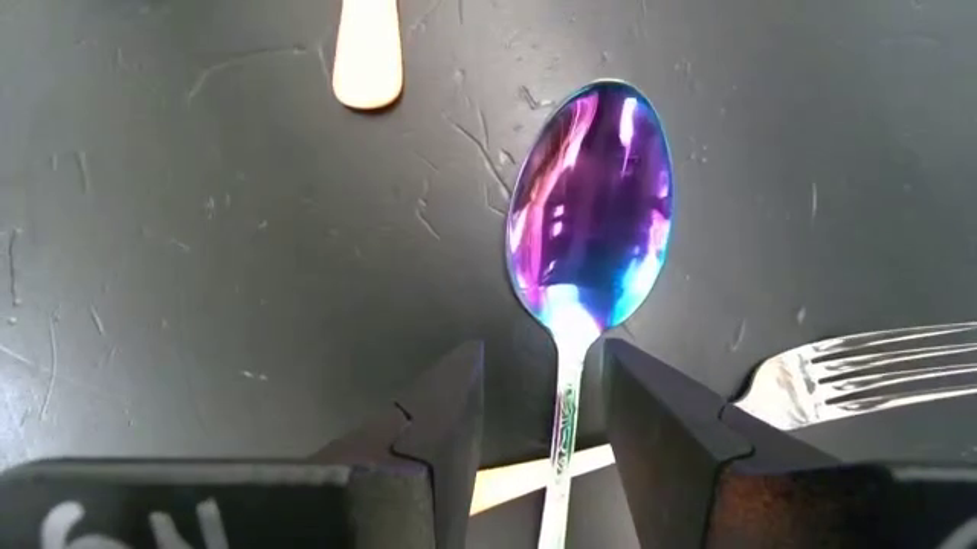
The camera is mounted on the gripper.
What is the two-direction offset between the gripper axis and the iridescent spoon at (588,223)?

0.5 in right, 0.9 in up

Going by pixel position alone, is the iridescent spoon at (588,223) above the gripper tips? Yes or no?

Yes

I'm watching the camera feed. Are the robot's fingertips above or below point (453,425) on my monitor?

Above

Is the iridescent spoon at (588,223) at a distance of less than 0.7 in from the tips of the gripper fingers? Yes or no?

No

